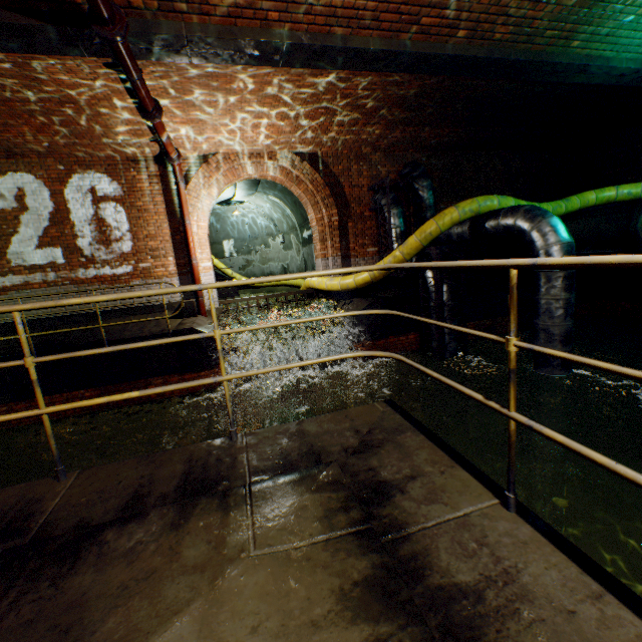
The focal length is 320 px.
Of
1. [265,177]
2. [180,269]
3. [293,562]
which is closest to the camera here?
[293,562]

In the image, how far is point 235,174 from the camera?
8867mm

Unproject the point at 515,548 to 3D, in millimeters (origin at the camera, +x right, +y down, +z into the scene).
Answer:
(908, 1062, 1501)

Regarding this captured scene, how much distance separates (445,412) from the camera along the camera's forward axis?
7836 millimetres

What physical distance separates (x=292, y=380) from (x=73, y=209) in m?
6.90

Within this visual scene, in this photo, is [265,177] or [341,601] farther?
[265,177]

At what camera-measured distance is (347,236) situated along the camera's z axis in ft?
32.8

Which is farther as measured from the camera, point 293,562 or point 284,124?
point 284,124

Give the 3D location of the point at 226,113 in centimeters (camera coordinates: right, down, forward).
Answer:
(-208, -454, 704)

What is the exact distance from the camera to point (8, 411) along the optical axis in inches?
249

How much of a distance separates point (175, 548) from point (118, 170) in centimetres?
930

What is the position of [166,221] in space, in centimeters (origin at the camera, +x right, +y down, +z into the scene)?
(-413, -266, 856)

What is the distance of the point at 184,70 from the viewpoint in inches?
203

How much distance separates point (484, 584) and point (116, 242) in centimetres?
972

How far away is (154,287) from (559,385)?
968 centimetres

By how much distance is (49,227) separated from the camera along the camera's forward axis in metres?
7.89

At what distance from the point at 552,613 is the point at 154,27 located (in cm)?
608

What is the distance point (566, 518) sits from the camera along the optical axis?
25.1ft

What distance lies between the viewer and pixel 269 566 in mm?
1369

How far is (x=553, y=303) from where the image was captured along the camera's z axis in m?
5.91

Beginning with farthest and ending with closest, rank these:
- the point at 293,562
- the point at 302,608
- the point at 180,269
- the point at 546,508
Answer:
the point at 180,269, the point at 546,508, the point at 293,562, the point at 302,608

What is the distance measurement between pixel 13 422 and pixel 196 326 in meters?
3.90
